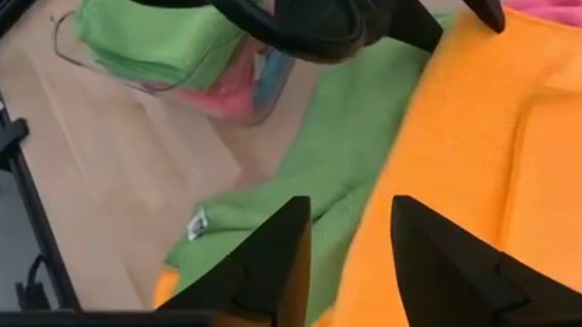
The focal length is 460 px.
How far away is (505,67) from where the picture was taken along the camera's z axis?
0.878 ft

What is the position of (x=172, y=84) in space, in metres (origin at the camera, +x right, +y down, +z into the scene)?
(-0.083, -0.056, 0.328)

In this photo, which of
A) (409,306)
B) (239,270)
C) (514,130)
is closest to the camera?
(239,270)

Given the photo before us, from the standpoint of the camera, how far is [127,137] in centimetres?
46.0

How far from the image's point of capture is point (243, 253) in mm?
76

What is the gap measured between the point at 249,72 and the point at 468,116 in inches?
6.48

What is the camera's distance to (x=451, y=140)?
27.3cm

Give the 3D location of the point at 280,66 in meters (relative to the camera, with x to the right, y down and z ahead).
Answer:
(-0.008, -0.082, 0.388)

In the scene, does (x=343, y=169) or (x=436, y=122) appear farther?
(x=343, y=169)

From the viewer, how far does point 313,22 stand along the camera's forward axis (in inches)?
7.57

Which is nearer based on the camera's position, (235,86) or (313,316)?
(313,316)

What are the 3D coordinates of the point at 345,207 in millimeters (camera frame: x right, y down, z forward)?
(35, 28, 300)

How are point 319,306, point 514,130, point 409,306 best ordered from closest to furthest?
point 409,306, point 514,130, point 319,306

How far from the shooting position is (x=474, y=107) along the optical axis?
0.271 m

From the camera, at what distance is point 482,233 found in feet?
0.871

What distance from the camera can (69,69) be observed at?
0.530m

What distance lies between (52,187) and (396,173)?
37.4 centimetres

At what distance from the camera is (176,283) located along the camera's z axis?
1.197 feet

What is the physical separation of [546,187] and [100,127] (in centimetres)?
41.0

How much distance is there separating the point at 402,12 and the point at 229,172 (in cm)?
19.6

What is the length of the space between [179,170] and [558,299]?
0.384 meters

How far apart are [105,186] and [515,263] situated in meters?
0.439

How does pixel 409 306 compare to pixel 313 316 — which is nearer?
pixel 409 306
